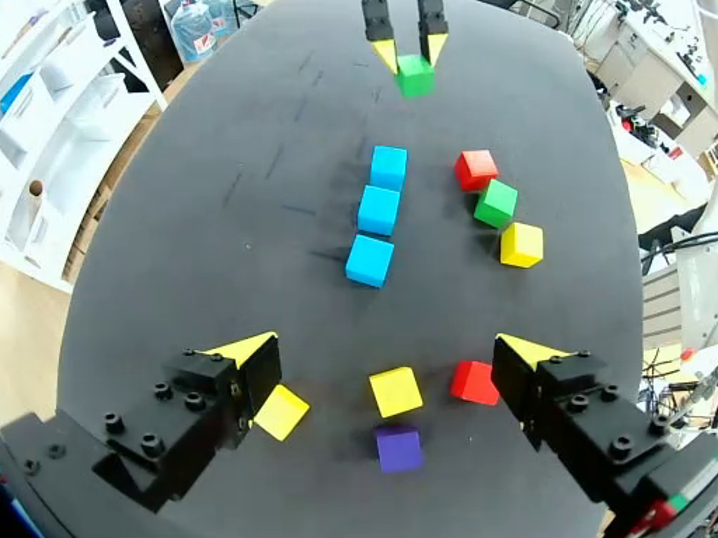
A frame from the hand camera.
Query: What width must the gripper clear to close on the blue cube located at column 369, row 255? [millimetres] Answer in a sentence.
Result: A grasp on the blue cube located at column 369, row 255 requires a jaw opening of about 30 millimetres.
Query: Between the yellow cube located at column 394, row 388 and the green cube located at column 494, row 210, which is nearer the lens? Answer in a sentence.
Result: In this photo, of the green cube located at column 494, row 210 and the yellow cube located at column 394, row 388, the one closer to the camera is the yellow cube.
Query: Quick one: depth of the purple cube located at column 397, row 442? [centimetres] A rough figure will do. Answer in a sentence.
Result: The purple cube located at column 397, row 442 appears at a camera distance of 17 centimetres.
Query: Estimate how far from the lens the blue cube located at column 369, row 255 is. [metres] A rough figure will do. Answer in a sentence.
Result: The blue cube located at column 369, row 255 sits 0.23 metres from the camera.
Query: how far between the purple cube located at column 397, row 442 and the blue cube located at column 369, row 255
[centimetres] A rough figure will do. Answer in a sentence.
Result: The vector from the purple cube located at column 397, row 442 to the blue cube located at column 369, row 255 has a length of 14 centimetres.
